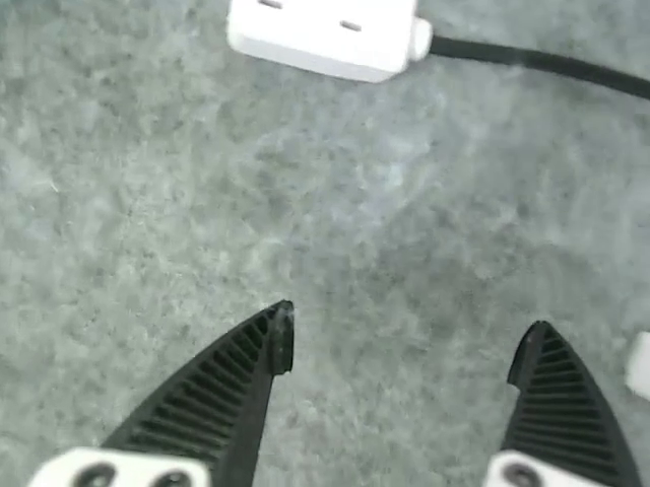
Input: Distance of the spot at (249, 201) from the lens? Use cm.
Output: 14.6
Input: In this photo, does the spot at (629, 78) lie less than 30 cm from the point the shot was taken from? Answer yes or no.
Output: yes
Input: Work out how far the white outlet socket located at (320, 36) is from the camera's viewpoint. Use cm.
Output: 12.3
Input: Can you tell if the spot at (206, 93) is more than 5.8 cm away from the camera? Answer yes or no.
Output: yes
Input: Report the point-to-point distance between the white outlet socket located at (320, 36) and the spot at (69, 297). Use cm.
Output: 10.9
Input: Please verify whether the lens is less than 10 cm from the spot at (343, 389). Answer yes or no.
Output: no
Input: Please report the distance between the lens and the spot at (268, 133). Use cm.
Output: 14.5
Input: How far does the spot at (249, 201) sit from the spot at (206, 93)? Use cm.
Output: 3.5
